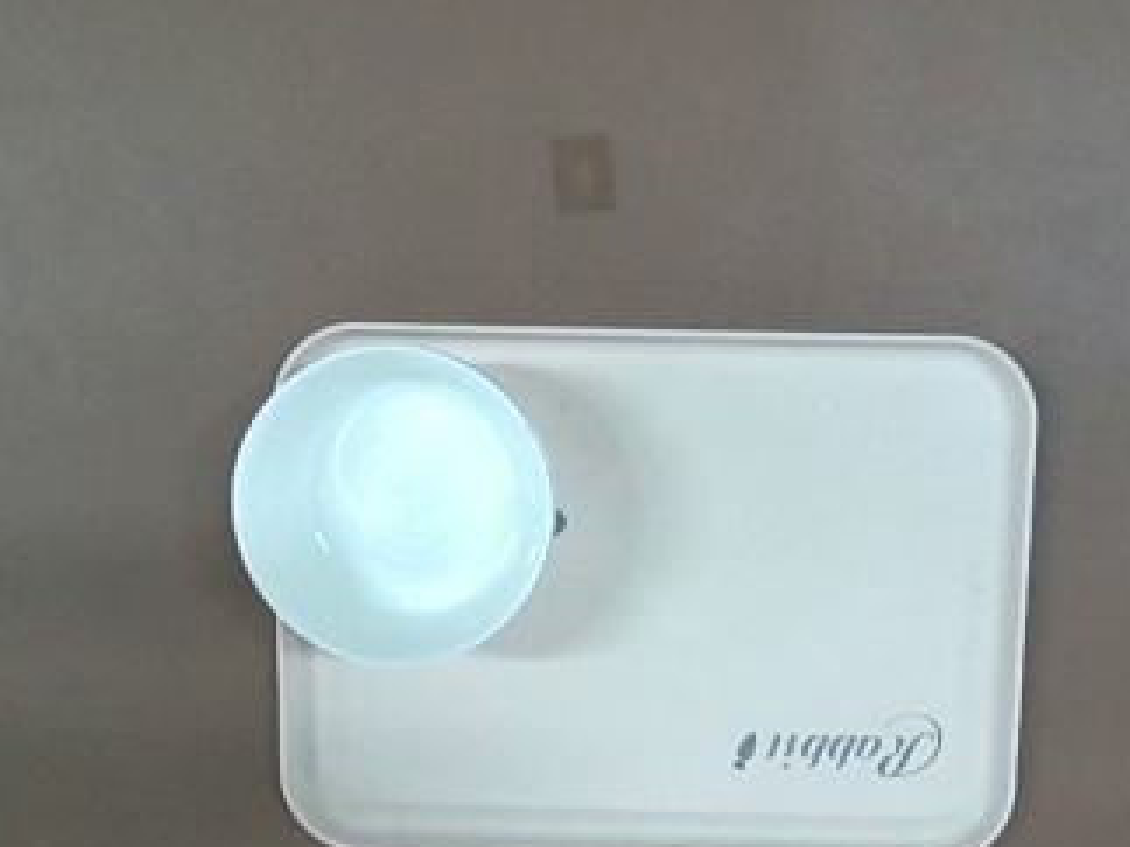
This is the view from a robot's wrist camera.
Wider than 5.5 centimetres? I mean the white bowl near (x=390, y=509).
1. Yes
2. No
1.
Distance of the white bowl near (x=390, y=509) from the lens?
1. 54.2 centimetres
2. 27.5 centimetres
1.
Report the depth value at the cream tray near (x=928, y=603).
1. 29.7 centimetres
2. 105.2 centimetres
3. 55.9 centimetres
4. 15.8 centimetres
3.
